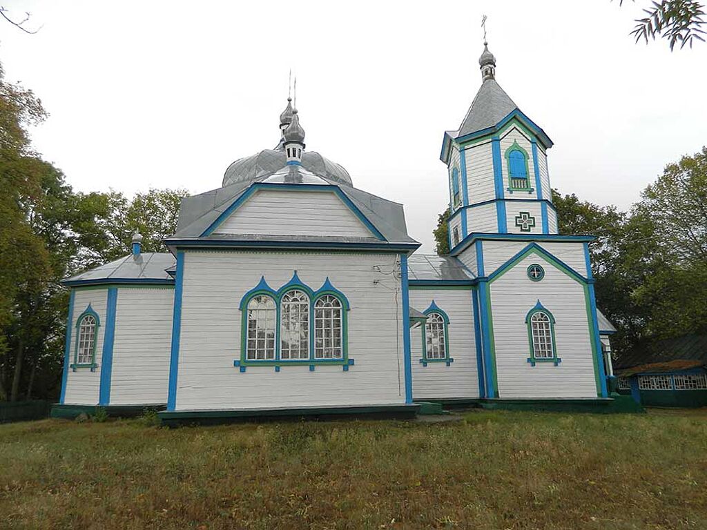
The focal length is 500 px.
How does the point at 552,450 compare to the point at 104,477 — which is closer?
the point at 104,477

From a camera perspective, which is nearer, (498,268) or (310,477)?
(310,477)

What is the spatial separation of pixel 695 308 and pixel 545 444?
583 inches

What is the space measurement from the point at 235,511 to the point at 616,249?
2856 cm

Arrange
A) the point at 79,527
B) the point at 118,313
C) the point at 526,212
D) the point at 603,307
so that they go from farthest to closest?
the point at 603,307 > the point at 526,212 > the point at 118,313 > the point at 79,527

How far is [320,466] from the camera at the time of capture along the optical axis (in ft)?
23.4

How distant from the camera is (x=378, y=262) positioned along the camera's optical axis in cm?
1261

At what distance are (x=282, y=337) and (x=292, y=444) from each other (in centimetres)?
353

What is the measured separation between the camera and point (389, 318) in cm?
1227

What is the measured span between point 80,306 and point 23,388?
1654cm

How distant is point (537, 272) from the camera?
16047 millimetres

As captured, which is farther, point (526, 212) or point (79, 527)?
point (526, 212)

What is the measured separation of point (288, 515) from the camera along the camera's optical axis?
5.16 meters

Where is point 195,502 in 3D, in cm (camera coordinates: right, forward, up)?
(-178, 556, -266)

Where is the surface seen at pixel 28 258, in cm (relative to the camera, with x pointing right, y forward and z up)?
(-1038, 1584, 21)

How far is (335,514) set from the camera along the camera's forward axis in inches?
205

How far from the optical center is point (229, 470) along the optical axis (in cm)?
697

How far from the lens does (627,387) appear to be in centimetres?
2489

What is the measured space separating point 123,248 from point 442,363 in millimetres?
18763

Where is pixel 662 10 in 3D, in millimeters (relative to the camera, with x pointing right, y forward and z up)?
(1883, 3021, 1555)

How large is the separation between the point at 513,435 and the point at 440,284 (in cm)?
740

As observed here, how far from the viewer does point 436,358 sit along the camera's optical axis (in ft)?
51.7

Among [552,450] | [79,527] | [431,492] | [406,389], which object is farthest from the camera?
[406,389]
